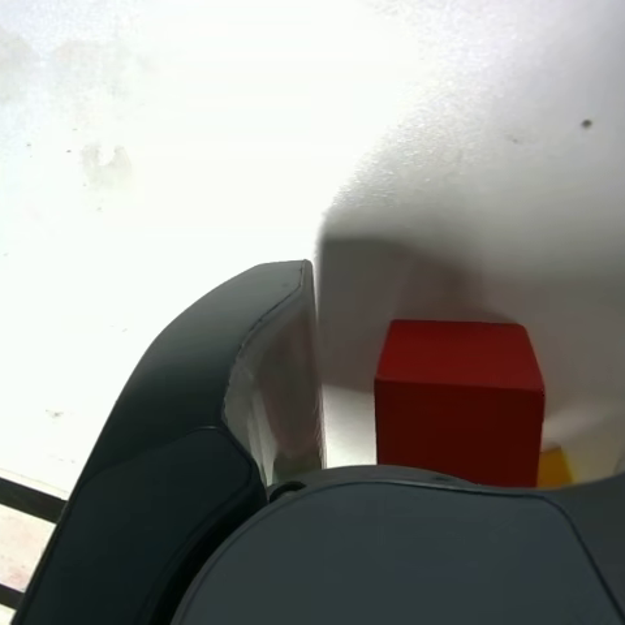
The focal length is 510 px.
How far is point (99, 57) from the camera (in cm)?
15.3
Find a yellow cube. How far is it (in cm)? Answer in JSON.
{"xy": [555, 465], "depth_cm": 16.0}
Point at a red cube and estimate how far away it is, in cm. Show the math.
Pixel: (461, 405)
Opposite edges: (376, 399), (544, 406)
Apparent size = √((544 − 376)² + (406 − 399)²) = 168 px
Actual size ≈ 3.7 cm
Depth = focal length × actual size / apparent size = 510 × 3.7 / 168 = 11.2 cm
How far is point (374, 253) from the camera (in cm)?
15.3
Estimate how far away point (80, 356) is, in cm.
19.9
